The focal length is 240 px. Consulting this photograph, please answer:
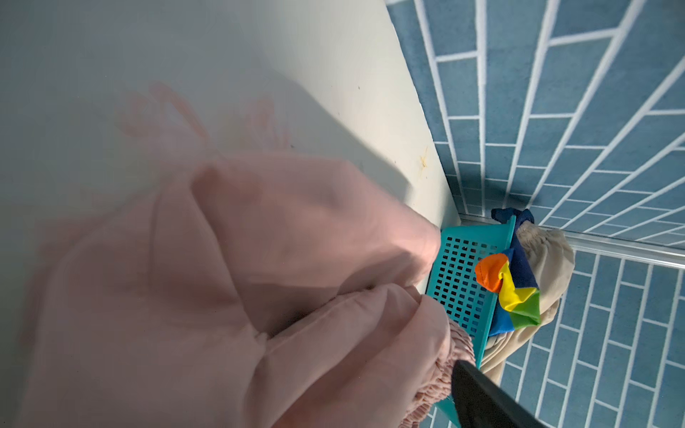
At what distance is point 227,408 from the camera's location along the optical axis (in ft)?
0.26

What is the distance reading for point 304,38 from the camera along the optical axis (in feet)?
0.36

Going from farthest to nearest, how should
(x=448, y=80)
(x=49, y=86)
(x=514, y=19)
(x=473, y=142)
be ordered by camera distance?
(x=473, y=142)
(x=448, y=80)
(x=514, y=19)
(x=49, y=86)

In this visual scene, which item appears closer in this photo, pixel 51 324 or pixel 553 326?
pixel 51 324

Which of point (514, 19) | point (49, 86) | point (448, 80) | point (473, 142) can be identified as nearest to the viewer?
point (49, 86)

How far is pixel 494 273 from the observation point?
0.34 metres

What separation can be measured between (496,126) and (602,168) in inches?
6.29

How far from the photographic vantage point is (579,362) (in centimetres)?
56.3

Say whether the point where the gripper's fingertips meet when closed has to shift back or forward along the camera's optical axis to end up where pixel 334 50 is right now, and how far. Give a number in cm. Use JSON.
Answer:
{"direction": "forward", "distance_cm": 3.4}

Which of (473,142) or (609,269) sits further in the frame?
(609,269)

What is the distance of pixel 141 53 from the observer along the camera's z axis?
0.219 ft

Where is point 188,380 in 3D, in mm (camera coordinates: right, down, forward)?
(-45, 43, 74)

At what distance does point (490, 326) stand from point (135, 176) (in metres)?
0.44

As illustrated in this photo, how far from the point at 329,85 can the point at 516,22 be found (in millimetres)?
152

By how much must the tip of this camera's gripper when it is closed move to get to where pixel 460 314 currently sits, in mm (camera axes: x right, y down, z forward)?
(210, 76, 301)

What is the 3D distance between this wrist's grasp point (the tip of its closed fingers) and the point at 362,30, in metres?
0.17

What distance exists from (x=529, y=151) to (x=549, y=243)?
0.561 feet

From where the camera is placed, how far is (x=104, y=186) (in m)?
0.07

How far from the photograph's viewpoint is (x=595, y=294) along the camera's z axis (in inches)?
22.39

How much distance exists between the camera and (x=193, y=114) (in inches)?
3.14

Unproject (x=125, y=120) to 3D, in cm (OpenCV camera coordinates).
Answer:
(-5.8, -2.9, 6.7)

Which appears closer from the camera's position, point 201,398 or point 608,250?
point 201,398

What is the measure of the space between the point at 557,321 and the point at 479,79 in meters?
0.66

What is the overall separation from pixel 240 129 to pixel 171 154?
0.03 metres

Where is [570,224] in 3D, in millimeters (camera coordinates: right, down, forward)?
(531, -17, 536)

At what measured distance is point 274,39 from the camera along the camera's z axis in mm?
98

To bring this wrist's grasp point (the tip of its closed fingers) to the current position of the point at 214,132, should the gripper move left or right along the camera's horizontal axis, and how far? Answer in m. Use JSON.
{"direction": "left", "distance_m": 0.042}
